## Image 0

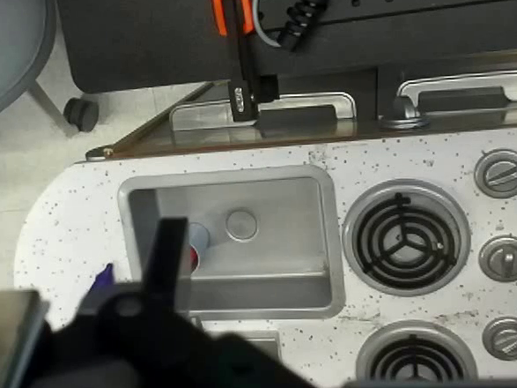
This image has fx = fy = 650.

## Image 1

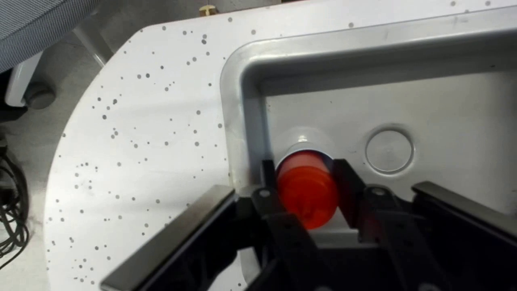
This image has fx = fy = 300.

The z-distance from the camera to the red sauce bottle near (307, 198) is 15.0 cm.
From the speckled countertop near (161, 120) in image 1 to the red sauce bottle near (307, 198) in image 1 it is 12.5 cm.
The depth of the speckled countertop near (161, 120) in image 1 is 21.7 cm.
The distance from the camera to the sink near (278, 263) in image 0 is 81.2 cm.
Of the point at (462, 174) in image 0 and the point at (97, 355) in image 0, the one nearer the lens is the point at (97, 355) in image 0.
